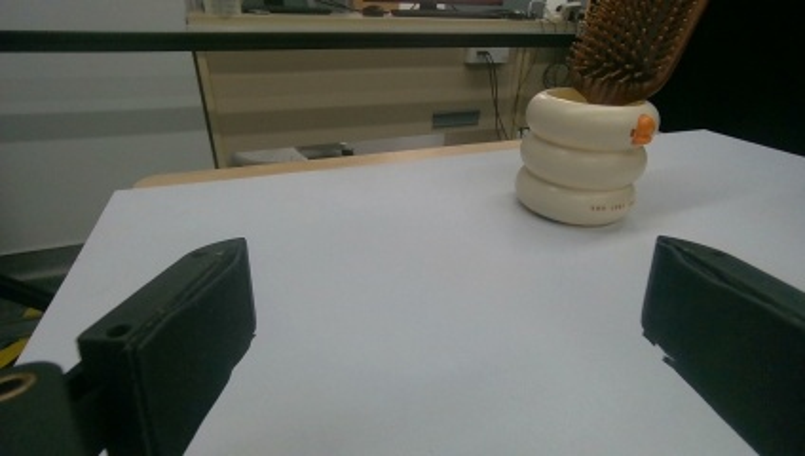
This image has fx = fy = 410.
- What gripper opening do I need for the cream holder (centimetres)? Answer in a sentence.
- The real width of the cream holder is roughly 9.6 cm.
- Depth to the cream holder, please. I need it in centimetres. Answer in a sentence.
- The estimated depth of the cream holder from the camera is 31.5 cm.
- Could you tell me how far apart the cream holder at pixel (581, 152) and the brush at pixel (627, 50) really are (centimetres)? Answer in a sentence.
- Measured point to point, the cream holder at pixel (581, 152) and the brush at pixel (627, 50) are 8.5 cm apart.
